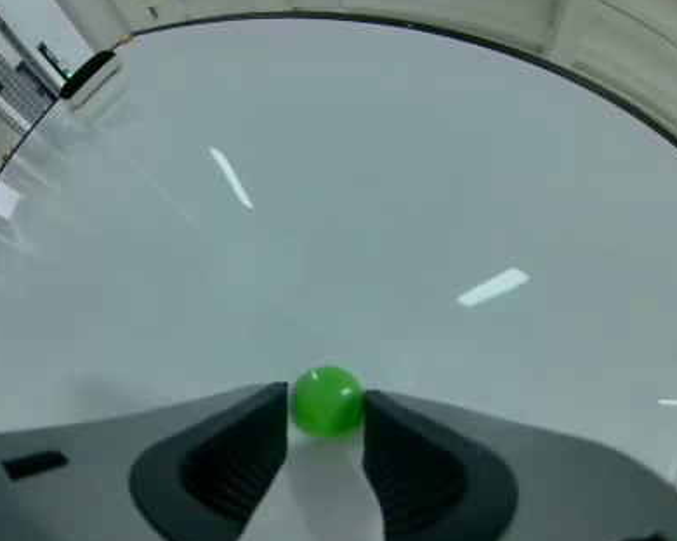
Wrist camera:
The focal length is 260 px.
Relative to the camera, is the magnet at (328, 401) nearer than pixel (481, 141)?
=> yes
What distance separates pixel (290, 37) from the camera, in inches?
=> 9.1 in
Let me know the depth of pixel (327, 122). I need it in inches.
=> 6.8 in
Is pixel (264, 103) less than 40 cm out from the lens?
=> yes
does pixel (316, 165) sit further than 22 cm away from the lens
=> no
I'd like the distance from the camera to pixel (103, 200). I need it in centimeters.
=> 17.3 cm
